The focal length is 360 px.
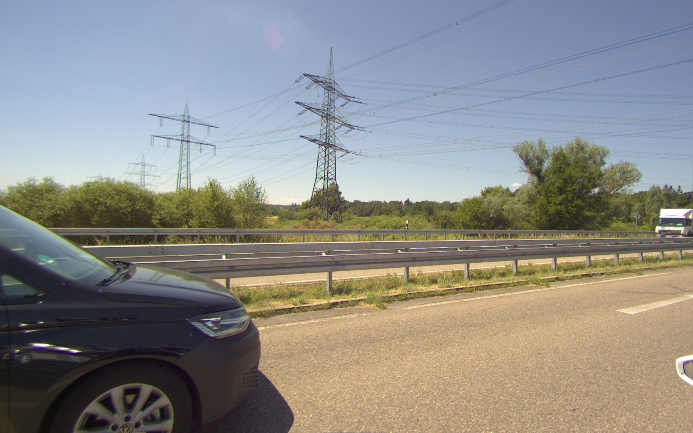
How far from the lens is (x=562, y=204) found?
50475 millimetres

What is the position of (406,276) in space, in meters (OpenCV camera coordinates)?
(1.32, 1.28, 8.21)

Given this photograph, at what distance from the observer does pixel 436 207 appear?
200ft

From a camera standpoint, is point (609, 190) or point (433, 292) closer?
point (433, 292)

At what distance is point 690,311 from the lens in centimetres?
624

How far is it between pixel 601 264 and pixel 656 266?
2919mm

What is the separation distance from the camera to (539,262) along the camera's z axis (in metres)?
12.2

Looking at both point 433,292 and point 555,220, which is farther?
point 555,220

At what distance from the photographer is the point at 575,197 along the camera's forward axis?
164ft

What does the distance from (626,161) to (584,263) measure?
174ft

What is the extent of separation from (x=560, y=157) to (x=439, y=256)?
53.7 meters

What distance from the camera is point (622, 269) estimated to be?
11402mm

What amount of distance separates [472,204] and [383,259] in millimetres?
52690

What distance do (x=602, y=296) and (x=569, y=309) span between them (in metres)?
1.79

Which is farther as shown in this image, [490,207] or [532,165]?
[532,165]

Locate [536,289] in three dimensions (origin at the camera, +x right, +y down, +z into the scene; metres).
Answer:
(4.08, 1.49, 7.75)

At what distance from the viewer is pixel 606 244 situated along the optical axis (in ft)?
40.5

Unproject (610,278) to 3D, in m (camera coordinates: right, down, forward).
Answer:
(7.05, 1.54, 9.59)

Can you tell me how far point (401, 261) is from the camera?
7.66 m

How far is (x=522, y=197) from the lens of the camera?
5881 cm

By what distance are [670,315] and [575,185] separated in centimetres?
5580

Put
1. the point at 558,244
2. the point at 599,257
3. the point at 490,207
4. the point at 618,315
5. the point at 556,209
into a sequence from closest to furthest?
the point at 618,315 < the point at 558,244 < the point at 599,257 < the point at 556,209 < the point at 490,207

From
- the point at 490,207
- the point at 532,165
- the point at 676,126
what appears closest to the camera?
the point at 676,126
